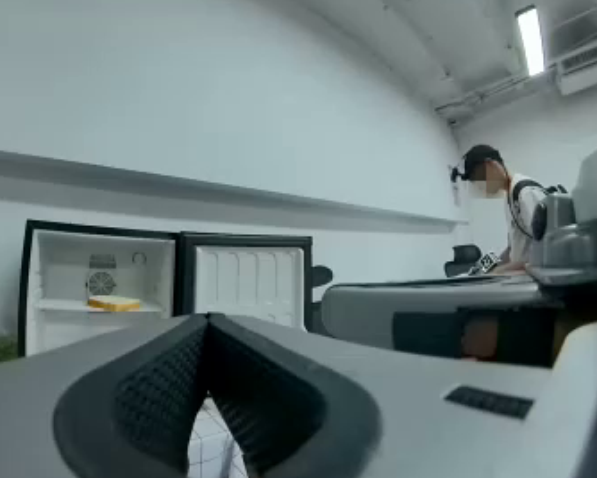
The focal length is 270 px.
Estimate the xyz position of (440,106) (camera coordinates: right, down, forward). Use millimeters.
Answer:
(2045, -1677, 3497)

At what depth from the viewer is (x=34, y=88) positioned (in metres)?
0.51

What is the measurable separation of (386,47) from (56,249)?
9.874 feet

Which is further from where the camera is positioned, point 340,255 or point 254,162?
point 340,255

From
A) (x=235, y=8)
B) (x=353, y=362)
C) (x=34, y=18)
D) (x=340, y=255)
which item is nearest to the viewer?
(x=353, y=362)

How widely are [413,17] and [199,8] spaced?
206.4 cm

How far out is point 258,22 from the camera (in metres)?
1.29

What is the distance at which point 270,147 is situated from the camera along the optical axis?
1269 mm

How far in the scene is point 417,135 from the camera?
2.76 m

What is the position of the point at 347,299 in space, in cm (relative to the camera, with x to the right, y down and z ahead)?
(2.7, 3.3, 15.7)

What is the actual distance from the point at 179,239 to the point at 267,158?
0.73 m

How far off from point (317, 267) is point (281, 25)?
1.49m

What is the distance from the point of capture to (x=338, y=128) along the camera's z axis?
67.38 inches

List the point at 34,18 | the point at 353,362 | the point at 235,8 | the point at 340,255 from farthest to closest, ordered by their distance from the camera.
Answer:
1. the point at 340,255
2. the point at 235,8
3. the point at 34,18
4. the point at 353,362

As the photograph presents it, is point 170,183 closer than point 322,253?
Yes

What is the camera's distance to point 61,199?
70.8 centimetres

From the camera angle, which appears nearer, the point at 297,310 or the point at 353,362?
the point at 353,362

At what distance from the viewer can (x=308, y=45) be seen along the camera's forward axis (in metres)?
1.60

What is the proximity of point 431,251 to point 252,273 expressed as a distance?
2.68m

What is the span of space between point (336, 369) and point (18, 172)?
3.676 feet

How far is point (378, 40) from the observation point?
2195 millimetres

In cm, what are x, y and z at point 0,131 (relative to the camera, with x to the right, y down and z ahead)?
(-89.7, -30.7, 44.9)

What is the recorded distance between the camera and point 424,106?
10.310 feet
